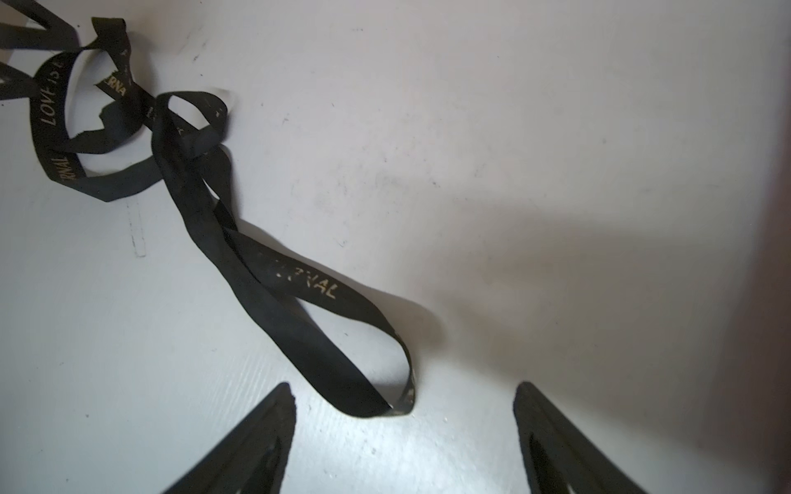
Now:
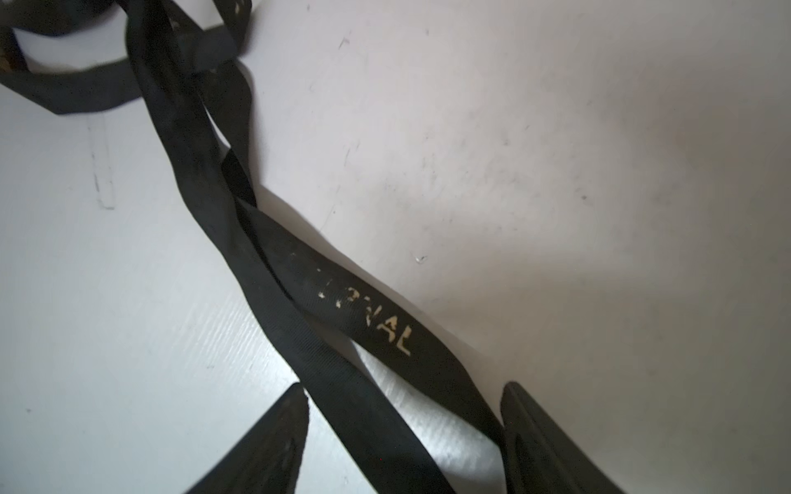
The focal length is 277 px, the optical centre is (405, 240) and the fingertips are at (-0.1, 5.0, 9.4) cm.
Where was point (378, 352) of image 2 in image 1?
[315, 301]
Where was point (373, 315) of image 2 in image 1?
[312, 280]
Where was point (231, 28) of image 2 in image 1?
[214, 126]
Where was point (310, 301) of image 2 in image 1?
[272, 281]
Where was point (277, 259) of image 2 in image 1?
[250, 259]
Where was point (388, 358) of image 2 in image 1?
[321, 303]
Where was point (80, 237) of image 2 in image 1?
[123, 280]
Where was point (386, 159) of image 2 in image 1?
[316, 186]
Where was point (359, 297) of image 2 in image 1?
[302, 271]
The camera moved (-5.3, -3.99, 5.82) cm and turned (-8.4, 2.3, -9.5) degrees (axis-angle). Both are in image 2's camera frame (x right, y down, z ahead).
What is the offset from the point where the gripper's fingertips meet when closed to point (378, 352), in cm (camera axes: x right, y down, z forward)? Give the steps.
Match in image 1: (315, 301)
Lens distortion: small
With the camera's turn undone = (315, 301) rotated by (8.4, -2.3, 9.5) degrees = (299, 244)
Parallax in y = 244 − 352 = -108 px
Pixels from centre = 244 − 240 = 4 px
Depth = (focal length × move down − pixels from centre × move ahead) / parallax = (277 × (-3.99) − 4 × 5.82) / (-108) = (-1105.23 − 23.28) / (-108) = -1128.51 / (-108) = 10.4 cm
Right of the camera ≈ -1.0 cm
Down from the camera ≈ 4.0 cm
From the fingertips = (right, down, depth) − fingertips = (-1.0, 4.0, 10.4) − (-0.1, 5.0, 9.4) = (-0.9, -1.0, 1.0) cm
If I closed now, would that point be between the fingertips? maybe
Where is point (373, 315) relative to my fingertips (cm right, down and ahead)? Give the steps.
Match in image 1: (312, 280)
Lens distortion: small
With the camera's turn undone = (312, 280) rotated by (8.4, -2.3, 9.5) degrees = (298, 223)
Parallax in y = 223 − 315 = -92 px
Pixels from centre = 223 − 240 = -17 px
Depth = (focal length × move down − pixels from centre × move ahead) / parallax = (277 × (-3.99) − (-17) × 5.82) / (-92) = (-1105.23 − (-98.94)) / (-92) = -1006.29 / (-92) = 10.9 cm
Right of the camera ≈ -1.2 cm
Down from the camera ≈ 2.8 cm
From the fingertips = (right, down, depth) − fingertips = (-1.2, 2.8, 10.9) − (-0.1, 5.0, 9.4) = (-1.1, -2.2, 1.5) cm
If I closed now, would that point be between the fingertips? no
